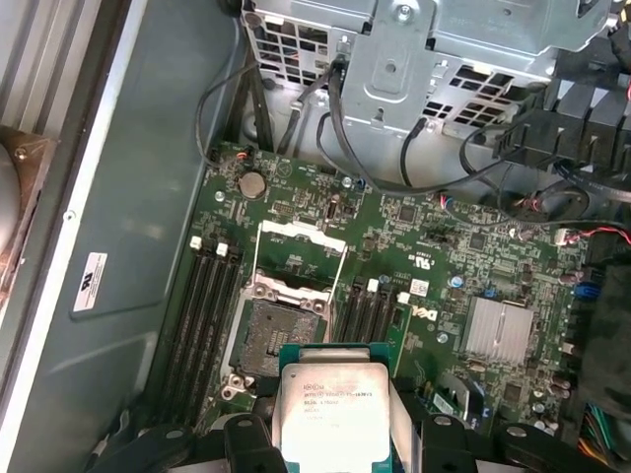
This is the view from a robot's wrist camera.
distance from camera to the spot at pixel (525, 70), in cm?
approx. 23.1 cm

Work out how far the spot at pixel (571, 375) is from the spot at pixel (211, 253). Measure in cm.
approx. 28.7 cm

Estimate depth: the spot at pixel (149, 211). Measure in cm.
approx. 24.0 cm

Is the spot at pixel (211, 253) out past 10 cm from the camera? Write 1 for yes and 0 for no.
1

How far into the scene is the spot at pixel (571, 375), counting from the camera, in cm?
approx. 29.1 cm

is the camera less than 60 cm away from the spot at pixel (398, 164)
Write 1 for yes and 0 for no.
1

